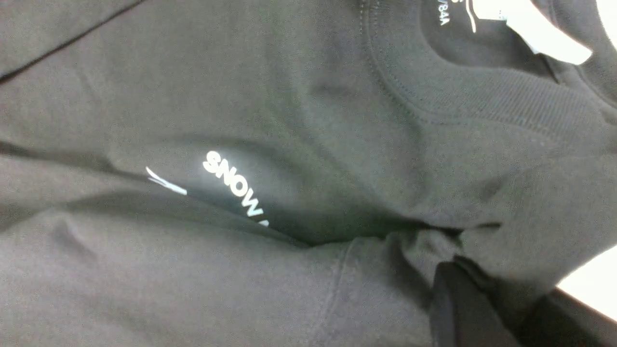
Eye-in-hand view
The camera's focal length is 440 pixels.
Query: i need the depth for the spot at column 31, row 157
Tell me briefly.
Result: Looks like 20.6 centimeters.
Query: How far apart, point to point, are the spot at column 199, row 69 and the spot at column 68, row 69? Tell me briefly.
Result: approx 6.3 centimeters
Query: Work out how far the spot at column 45, row 173 is from the camera's viewpoint. Tell me briefly.
Result: It's 20.4 centimeters away.
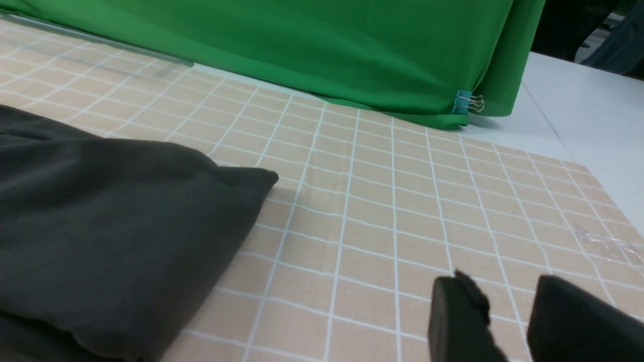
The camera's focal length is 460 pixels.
Query: i need the depth for the spot at column 512, row 265
Tell me briefly.
Result: Looks like 39.6 centimeters.
Query: How far apart, point to point, are the spot at column 505, row 159 and the spot at column 258, row 302? Tell me briefly.
Result: approx 40.4 centimeters
Query: Work out how far the spot at column 505, row 159 is from the camera's viewpoint. Tell me briefly.
Result: It's 58.2 centimeters away.
